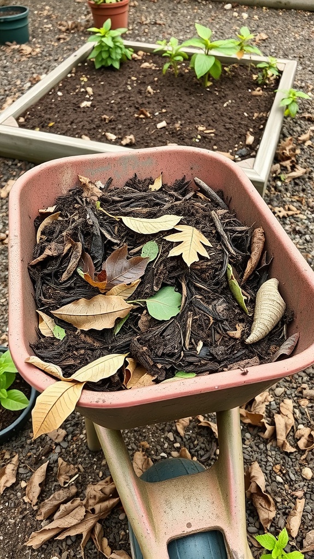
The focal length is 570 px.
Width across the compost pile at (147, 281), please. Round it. 0.5 metres
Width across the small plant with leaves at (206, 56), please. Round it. 0.2 metres
